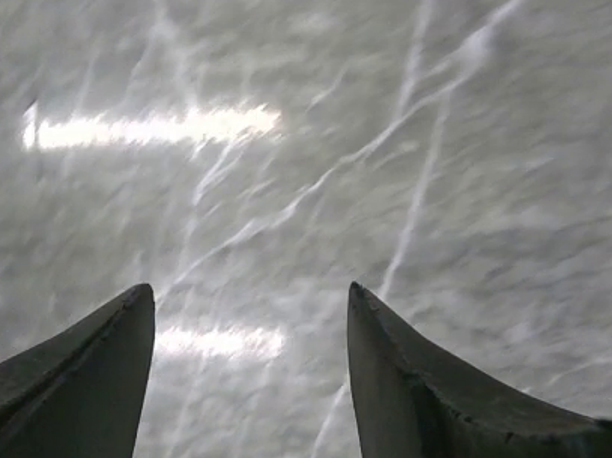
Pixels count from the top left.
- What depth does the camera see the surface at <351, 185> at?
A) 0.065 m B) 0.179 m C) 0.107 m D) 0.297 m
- D
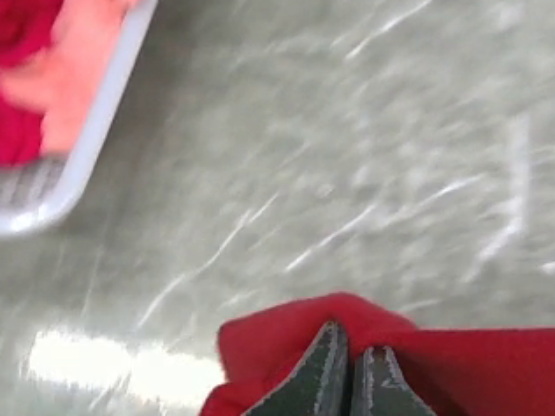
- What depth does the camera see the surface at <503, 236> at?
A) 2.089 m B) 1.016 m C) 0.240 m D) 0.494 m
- D
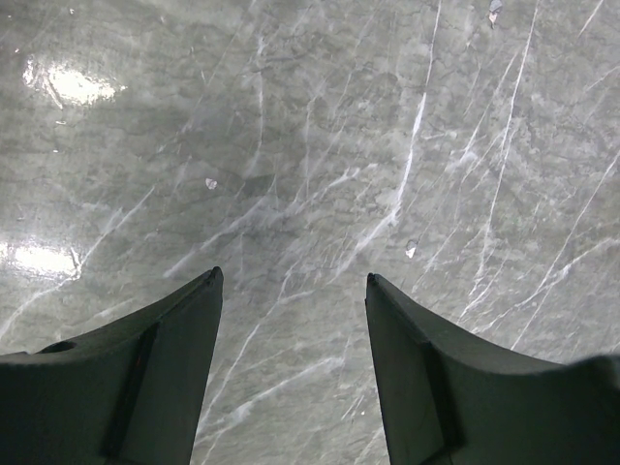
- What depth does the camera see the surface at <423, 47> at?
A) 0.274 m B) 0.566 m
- A
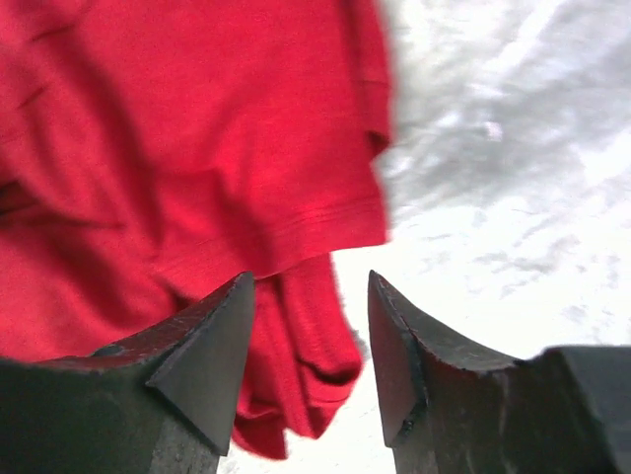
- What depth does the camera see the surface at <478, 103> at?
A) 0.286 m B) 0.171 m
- B
